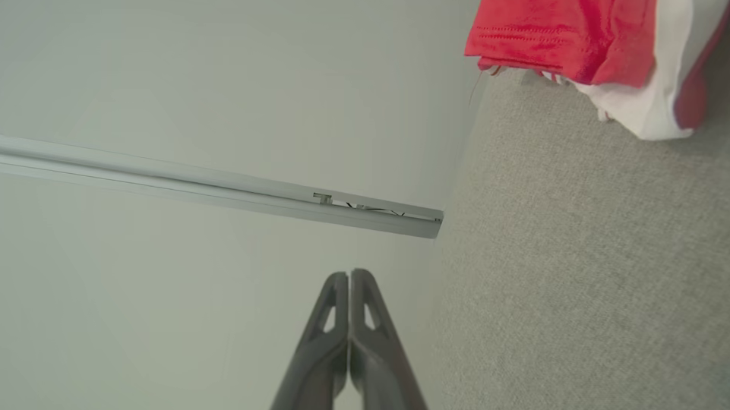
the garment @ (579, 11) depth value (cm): 18
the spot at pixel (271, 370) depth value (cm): 84
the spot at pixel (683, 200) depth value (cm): 15
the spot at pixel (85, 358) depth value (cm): 77
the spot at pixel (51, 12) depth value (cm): 59
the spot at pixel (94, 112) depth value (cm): 64
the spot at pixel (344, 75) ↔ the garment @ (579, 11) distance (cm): 52
